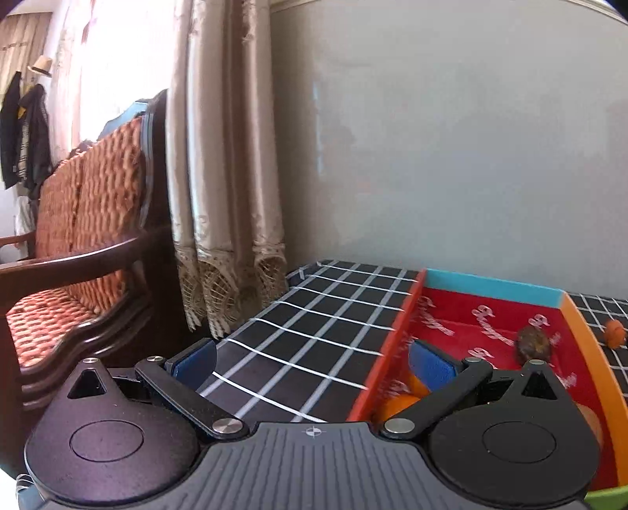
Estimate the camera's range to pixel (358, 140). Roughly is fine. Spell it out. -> Four hundred sixty-eight millimetres
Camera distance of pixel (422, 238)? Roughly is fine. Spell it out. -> Four hundred seventy-three millimetres
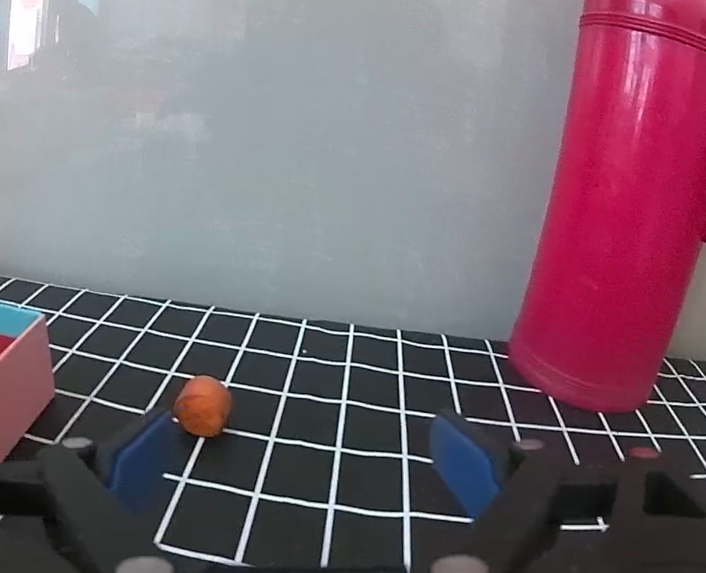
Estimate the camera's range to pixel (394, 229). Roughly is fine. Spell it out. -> Four hundred fifty-one millimetres
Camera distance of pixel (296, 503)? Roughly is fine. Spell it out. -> Two hundred fifty-seven millimetres
